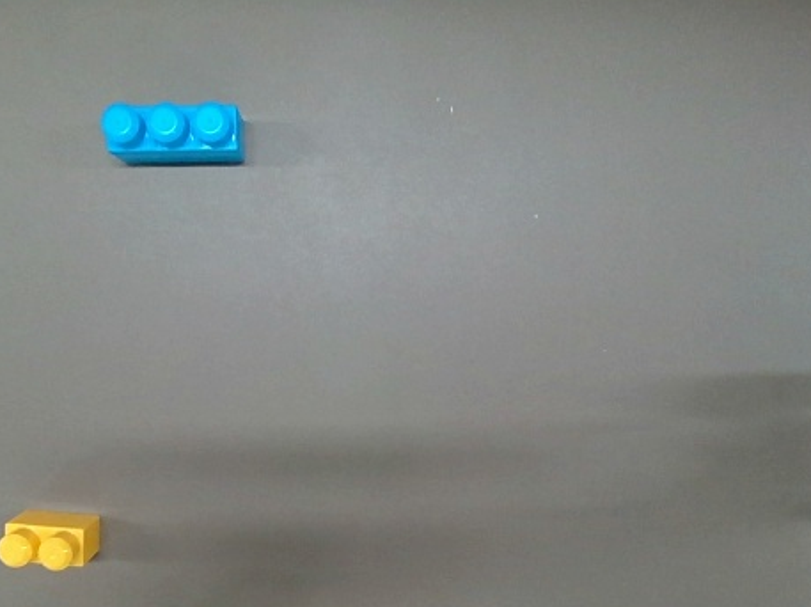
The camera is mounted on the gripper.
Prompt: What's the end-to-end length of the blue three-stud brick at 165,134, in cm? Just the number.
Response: 9.7

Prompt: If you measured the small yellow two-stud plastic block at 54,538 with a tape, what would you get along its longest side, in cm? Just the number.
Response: 7.1

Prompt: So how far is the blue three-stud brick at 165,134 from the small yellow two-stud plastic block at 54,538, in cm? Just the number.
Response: 31.1

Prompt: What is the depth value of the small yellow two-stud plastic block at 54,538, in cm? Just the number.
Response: 52.5

